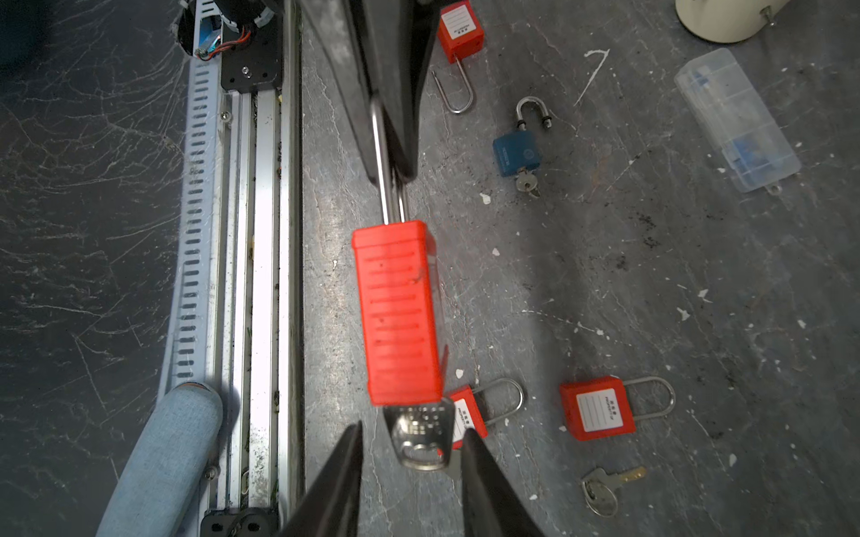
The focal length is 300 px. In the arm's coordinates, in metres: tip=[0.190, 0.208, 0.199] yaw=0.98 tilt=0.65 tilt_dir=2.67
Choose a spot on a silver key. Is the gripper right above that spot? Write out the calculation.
Silver key: at (421, 436)
Where the gripper would land: (407, 439)
Error right in the image ≈ 0.005 m
Error up in the image ≈ 0.003 m
Image right, in the arm's axes = (cos(yaw), sin(yaw)) = (cos(0.98), sin(0.98)) = (0.557, 0.830)
Image up, in the arm's axes = (-sin(yaw), cos(yaw)) = (-0.830, 0.557)
Move = error right × image right + error up × image up = 0.005 × (0.557, 0.830) + 0.003 × (-0.830, 0.557) = (0.000, 0.006) m
Target = tip + move = (0.190, 0.208) + (0.000, 0.006) = (0.190, 0.214) m
Length of the move = √(0.000² + 0.006²) = 0.006 m
Lined up (within 0.02 m)? 0.006 < 0.02, so yes
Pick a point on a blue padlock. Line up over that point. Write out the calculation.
Blue padlock: at (516, 151)
Where the gripper would land: (407, 439)
Error right in the image ≈ 0.091 m
Error up in the image ≈ 0.187 m
Image right, in the arm's axes = (cos(yaw), sin(yaw)) = (cos(0.98), sin(0.98)) = (0.557, 0.830)
Image up, in the arm's axes = (-sin(yaw), cos(yaw)) = (-0.830, 0.557)
Move = error right × image right + error up × image up = 0.091 × (0.557, 0.830) + 0.187 × (-0.830, 0.557) = (-0.105, 0.180) m
Target = tip + move = (0.190, 0.208) + (-0.105, 0.180) = (0.085, 0.388) m
Length of the move = √((-0.105)² + 0.180²) = 0.208 m
Lined up already (within 0.02 m)? 0.208 ≥ 0.02, so no
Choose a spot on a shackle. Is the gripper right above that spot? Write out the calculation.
Shackle: at (385, 186)
Where the gripper would land: (407, 439)
Error right in the image ≈ -0.005 m
Error up in the image ≈ 0.072 m
Image right, in the arm's axes = (cos(yaw), sin(yaw)) = (cos(0.98), sin(0.98)) = (0.557, 0.830)
Image up, in the arm's axes = (-sin(yaw), cos(yaw)) = (-0.830, 0.557)
Move = error right × image right + error up × image up = -0.005 × (0.557, 0.830) + 0.072 × (-0.830, 0.557) = (-0.063, 0.036) m
Target = tip + move = (0.190, 0.208) + (-0.063, 0.036) = (0.127, 0.244) m
Length of the move = √((-0.063)² + 0.036²) = 0.073 m
Lined up (within 0.02 m)? 0.073 ≥ 0.02, so no
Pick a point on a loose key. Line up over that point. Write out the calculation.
Loose key: at (605, 486)
Where the gripper would land: (407, 439)
Error right in the image ≈ 0.149 m
Error up in the image ≈ -0.091 m
Image right, in the arm's axes = (cos(yaw), sin(yaw)) = (cos(0.98), sin(0.98)) = (0.557, 0.830)
Image up, in the arm's axes = (-sin(yaw), cos(yaw)) = (-0.830, 0.557)
Move = error right × image right + error up × image up = 0.149 × (0.557, 0.830) + (-0.091) × (-0.830, 0.557) = (0.159, 0.073) m
Target = tip + move = (0.190, 0.208) + (0.159, 0.073) = (0.349, 0.281) m
Length of the move = √(0.159² + 0.073²) = 0.175 m
Lined up already (within 0.02 m)? 0.175 ≥ 0.02, so no
